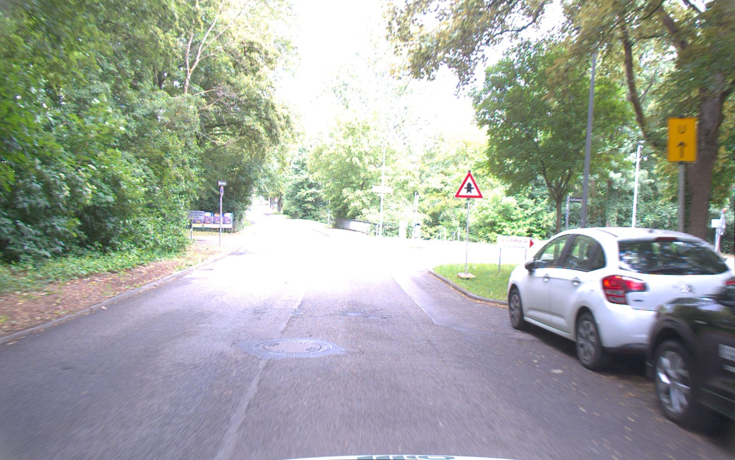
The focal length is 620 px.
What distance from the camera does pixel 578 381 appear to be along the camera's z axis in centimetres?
627

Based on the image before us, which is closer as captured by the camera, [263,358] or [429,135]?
[263,358]

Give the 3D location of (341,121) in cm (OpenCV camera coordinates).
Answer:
(-302, -943, 5858)

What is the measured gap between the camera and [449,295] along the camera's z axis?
1368cm

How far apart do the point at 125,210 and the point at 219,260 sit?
6.00 meters

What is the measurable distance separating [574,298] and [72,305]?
7.91 m

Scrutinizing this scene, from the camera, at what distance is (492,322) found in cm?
978

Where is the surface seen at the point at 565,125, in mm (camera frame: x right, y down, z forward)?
(6488, -3235, 20938)

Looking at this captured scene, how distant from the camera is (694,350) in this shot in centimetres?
491

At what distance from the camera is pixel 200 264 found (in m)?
19.4

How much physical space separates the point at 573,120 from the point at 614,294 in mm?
15002

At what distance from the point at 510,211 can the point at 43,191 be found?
35.4m

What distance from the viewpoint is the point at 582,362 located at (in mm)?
7060

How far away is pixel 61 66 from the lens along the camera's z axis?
10657 mm

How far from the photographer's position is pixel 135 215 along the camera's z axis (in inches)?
657

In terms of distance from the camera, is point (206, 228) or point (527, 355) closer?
point (527, 355)

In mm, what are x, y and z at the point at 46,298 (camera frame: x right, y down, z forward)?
(-5316, 1116, 10035)

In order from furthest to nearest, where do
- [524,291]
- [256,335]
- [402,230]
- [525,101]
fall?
[402,230] > [525,101] > [524,291] > [256,335]

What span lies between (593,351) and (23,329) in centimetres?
725

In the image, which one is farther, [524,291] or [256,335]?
[524,291]

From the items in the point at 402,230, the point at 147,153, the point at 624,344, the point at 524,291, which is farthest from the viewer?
the point at 402,230

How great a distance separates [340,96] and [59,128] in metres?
53.3

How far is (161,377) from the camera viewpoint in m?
5.98
